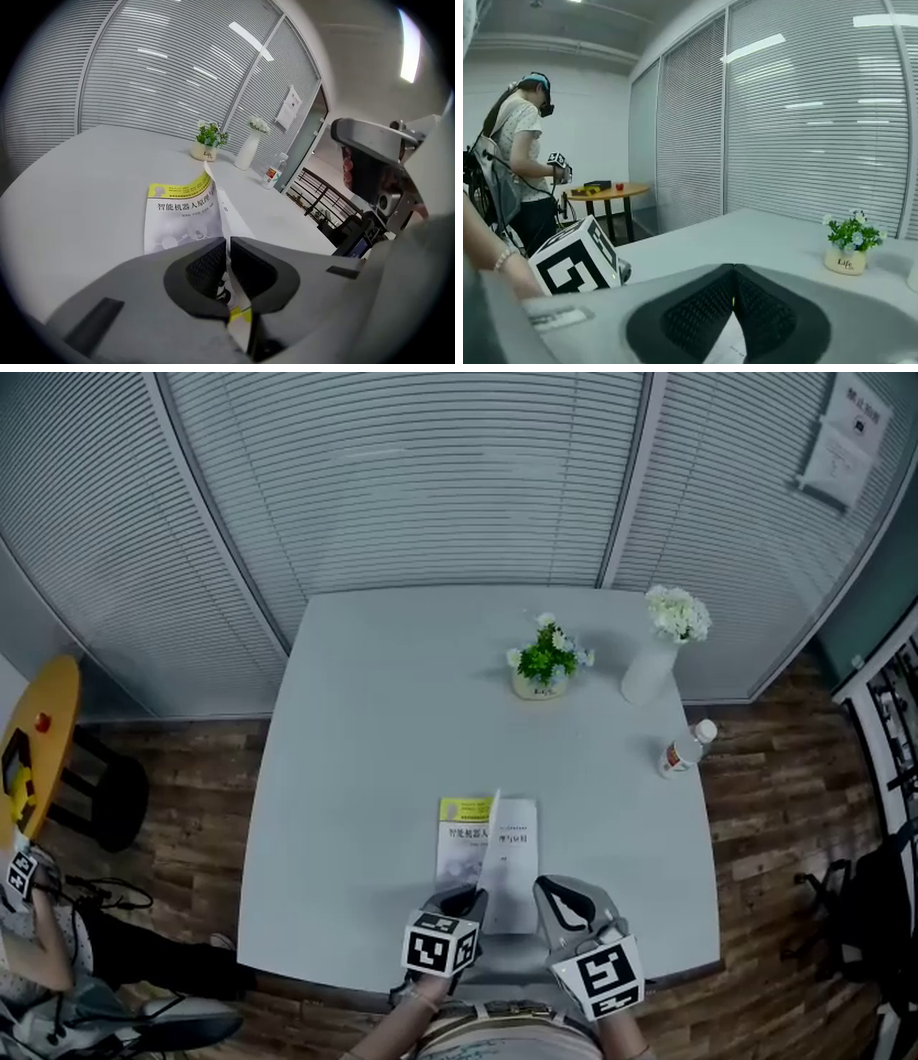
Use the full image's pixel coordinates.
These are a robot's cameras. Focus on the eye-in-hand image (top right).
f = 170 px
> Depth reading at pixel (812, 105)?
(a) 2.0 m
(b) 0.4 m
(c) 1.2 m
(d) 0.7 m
d
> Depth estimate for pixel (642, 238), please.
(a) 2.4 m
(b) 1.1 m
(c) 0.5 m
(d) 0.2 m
a
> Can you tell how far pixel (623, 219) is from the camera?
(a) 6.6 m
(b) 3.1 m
b
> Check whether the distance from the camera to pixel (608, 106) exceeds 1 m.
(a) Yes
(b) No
a
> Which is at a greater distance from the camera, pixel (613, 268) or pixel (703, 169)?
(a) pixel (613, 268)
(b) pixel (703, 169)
b
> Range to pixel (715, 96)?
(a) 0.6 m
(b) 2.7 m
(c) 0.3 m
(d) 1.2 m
d
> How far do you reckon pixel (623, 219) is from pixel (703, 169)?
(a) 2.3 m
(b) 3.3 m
a
